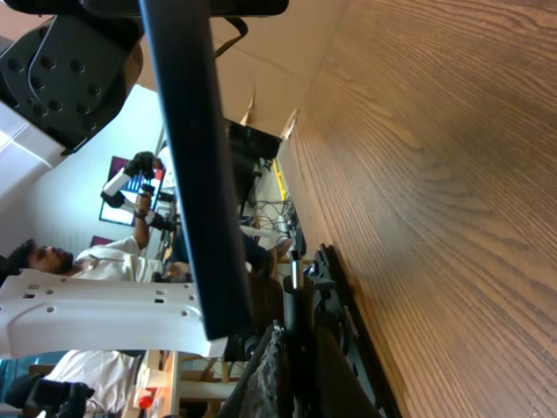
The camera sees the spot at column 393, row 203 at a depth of 44.7 centimeters.
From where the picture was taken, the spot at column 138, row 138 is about 353.6 centimeters away.
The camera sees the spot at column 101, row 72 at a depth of 21.7 centimeters.
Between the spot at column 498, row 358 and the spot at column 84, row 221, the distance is 376.4 centimeters.
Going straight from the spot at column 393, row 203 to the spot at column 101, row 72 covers 33.9 centimeters.
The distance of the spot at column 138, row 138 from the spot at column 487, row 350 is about 363.0 centimeters.
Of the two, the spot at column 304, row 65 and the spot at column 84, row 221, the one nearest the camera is the spot at column 304, row 65.
